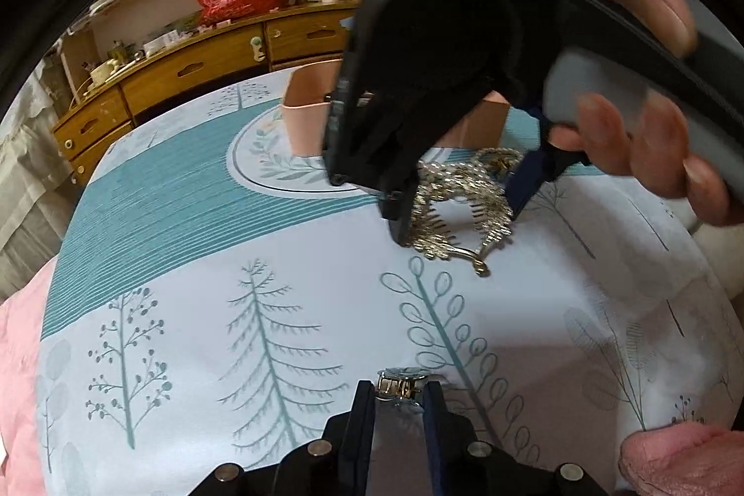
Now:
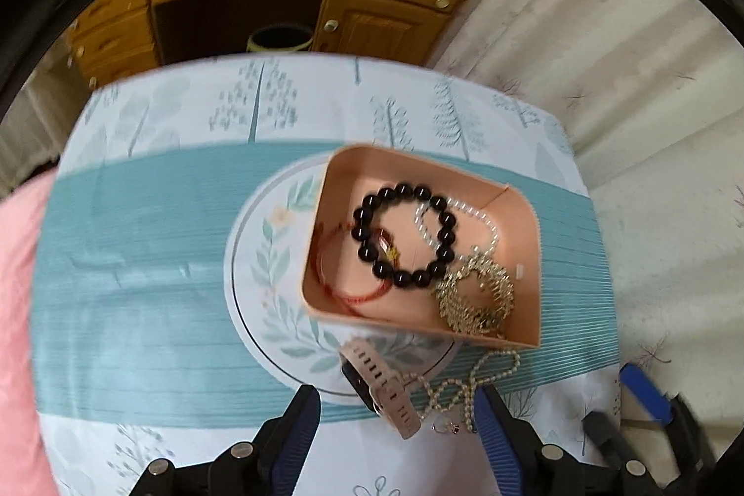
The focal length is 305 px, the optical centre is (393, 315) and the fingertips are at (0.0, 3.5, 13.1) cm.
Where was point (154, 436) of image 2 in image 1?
[143, 293]
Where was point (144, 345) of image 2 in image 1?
[152, 224]
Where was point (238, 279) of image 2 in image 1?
[238, 157]
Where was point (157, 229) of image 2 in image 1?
[173, 163]
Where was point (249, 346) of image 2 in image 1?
[247, 185]
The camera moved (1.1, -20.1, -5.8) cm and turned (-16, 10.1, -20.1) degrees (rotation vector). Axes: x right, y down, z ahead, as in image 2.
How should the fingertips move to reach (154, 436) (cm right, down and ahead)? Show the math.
In image 1: (143, 293)
Lens distortion: too large to triangulate
Depth by eye ~ 16.1 cm
Right of the camera ~ -17.8 cm
Down from the camera ~ 9.1 cm
Offset = (right, down, depth) - fingertips = (-17.8, 9.1, 16.1) - (0.0, 3.5, 13.1) = (-17.8, 5.6, 3.0) cm
If I closed now, would that point be between the fingertips? no
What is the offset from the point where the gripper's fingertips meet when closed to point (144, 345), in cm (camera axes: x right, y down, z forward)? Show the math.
In image 1: (152, 224)
Lens distortion: too large to triangulate
Depth by eye ~ 16.8 cm
Right of the camera ~ -18.4 cm
Down from the camera ~ 2.3 cm
Offset = (right, down, depth) - fingertips = (-18.4, 2.3, 16.8) - (0.0, 3.5, 13.1) = (-18.4, -1.2, 3.7) cm
If I closed now, would that point be between the fingertips? no
